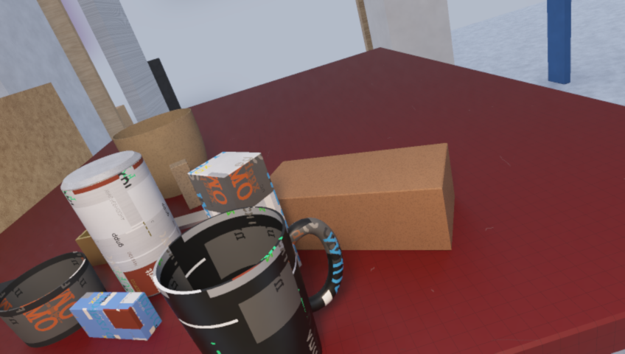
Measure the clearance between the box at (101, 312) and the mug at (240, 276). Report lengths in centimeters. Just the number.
8.1
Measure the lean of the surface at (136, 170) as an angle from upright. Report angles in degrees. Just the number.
0
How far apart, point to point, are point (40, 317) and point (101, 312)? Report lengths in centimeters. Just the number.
6.5
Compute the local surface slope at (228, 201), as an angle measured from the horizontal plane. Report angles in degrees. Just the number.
90
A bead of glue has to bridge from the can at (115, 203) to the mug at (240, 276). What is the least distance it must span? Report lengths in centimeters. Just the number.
10.7
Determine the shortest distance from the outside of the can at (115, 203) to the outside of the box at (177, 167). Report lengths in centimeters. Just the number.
10.2
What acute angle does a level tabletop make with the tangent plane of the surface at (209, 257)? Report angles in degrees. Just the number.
87
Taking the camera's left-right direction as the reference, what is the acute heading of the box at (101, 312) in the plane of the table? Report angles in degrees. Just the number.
16
